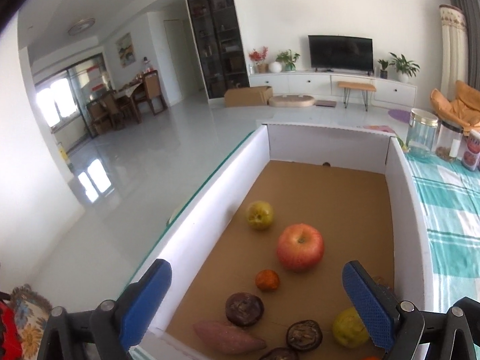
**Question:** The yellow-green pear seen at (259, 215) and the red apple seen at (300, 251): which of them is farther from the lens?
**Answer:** The yellow-green pear, it's more distant.

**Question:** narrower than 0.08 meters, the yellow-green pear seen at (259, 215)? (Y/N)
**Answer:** Y

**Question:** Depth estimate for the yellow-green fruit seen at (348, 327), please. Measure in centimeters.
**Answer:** Roughly 17.8 centimeters.

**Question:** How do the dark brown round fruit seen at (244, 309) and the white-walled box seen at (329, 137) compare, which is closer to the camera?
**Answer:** Looks like the dark brown round fruit.

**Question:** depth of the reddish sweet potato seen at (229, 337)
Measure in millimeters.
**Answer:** Looks like 200 millimeters.

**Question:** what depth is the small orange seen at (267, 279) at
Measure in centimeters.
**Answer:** About 25.7 centimeters.

